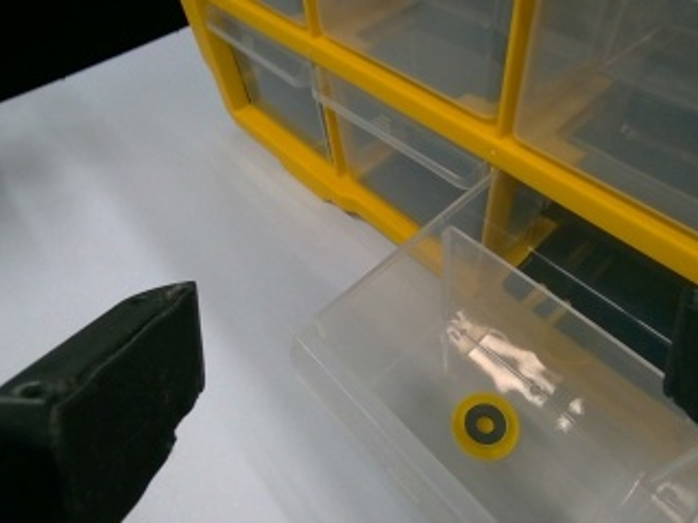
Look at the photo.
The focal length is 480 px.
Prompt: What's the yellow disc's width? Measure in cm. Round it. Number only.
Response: 3

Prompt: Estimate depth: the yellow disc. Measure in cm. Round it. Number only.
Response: 22

